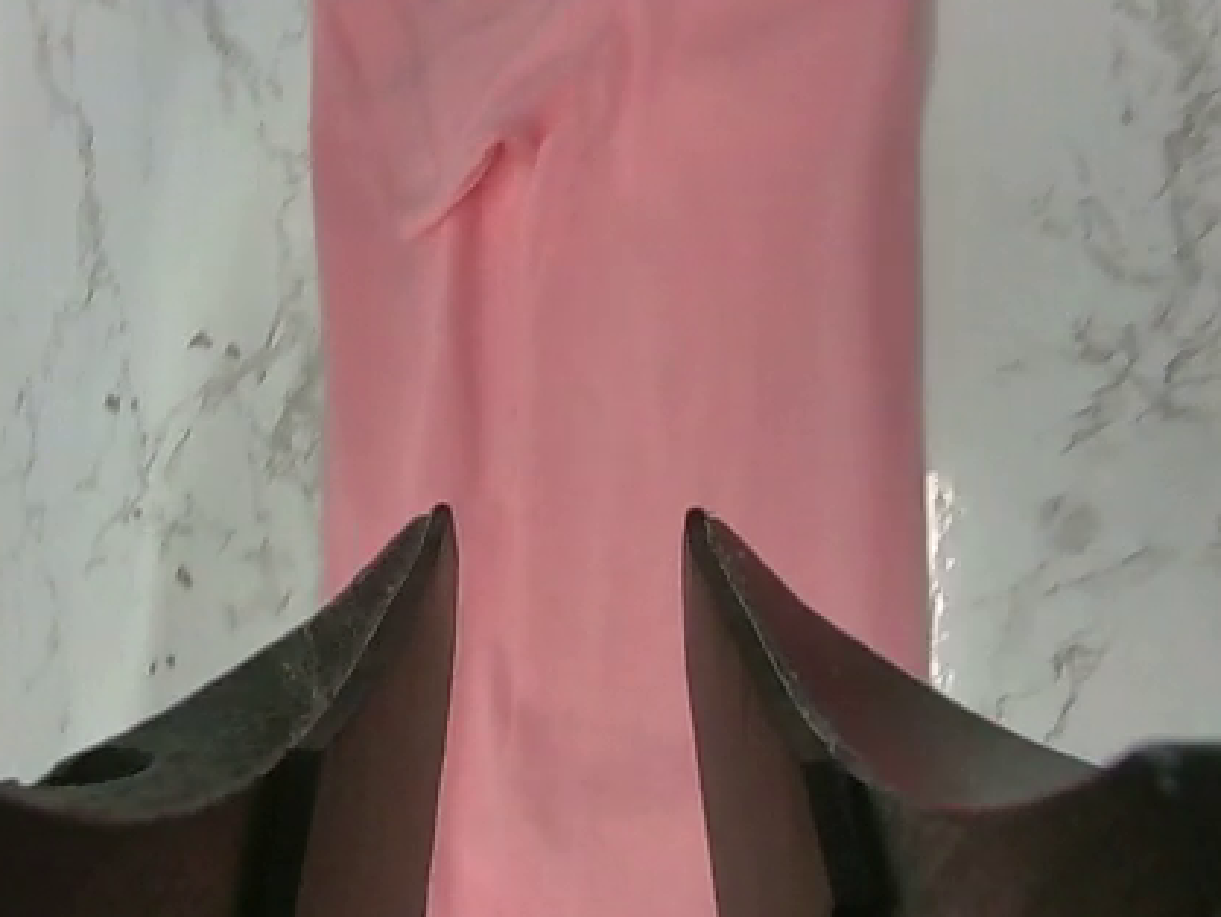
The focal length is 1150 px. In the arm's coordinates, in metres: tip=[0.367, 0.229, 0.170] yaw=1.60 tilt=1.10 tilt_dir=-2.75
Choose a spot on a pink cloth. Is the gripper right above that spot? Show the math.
Pink cloth: at (623, 16)
Going straight down, the gripper lands at: (942, 533)
Gap right in the image: about -0.085 m
Gap up in the image: about 0.152 m
Image right, in the arm's axes = (cos(yaw), sin(yaw)) = (cos(1.60), sin(1.60)) = (-0.029, 1.000)
Image up, in the arm's axes = (-sin(yaw), cos(yaw)) = (-1.000, -0.029)
Move = gap right * image right + gap up * image up = -0.085 * (-0.029, 1.000) + 0.152 * (-1.000, -0.029) = (-0.150, -0.089) m
Target = tip + move = (0.367, 0.229) + (-0.150, -0.089) = (0.217, 0.140) m
Distance to move = sqrt((-0.150)^2 + (-0.089)^2) = 0.174 m
Lined up (within 0.02 m)? 0.174 >= 0.02, so no
